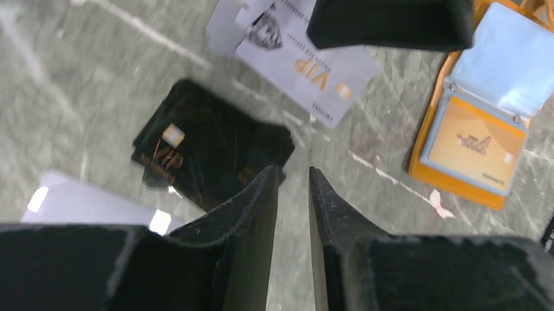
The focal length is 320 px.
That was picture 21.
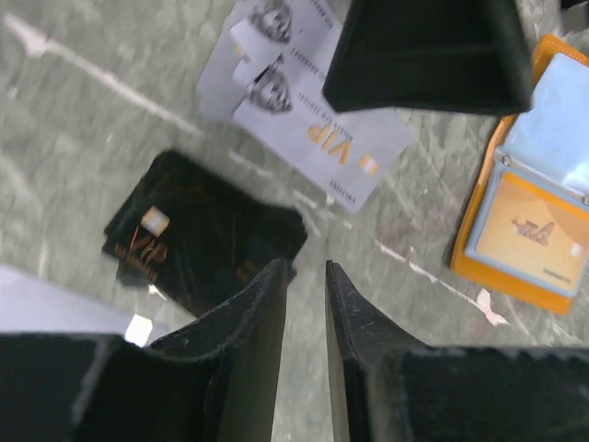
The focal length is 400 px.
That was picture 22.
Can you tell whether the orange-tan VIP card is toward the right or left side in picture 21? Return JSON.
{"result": "right"}
